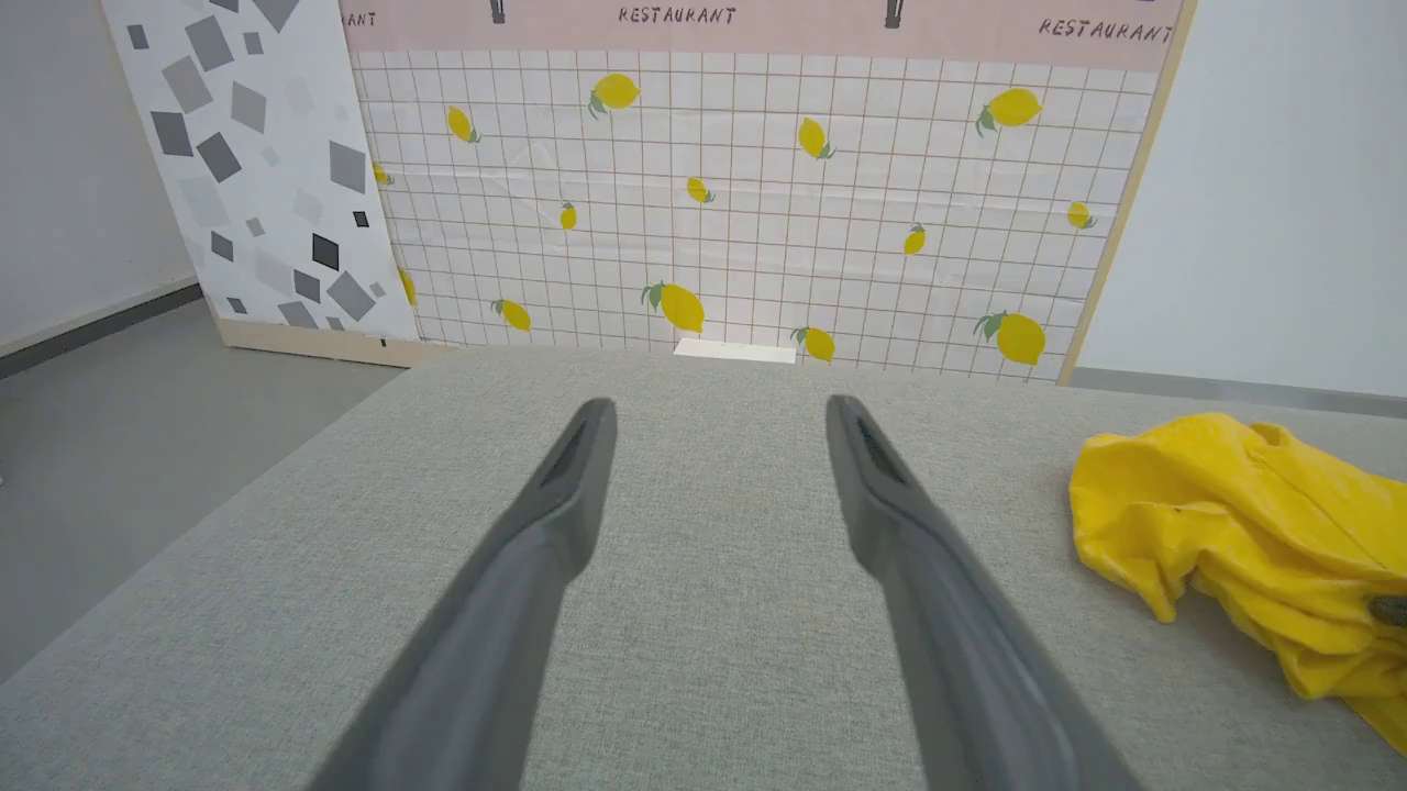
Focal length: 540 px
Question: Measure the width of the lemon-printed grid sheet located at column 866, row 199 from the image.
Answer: about 453 millimeters

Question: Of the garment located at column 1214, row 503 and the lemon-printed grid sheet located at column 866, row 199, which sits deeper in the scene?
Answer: the lemon-printed grid sheet

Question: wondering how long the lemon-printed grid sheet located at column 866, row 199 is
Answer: about 1203 millimeters

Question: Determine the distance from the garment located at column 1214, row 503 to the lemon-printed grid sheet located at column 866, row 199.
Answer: about 690 millimeters

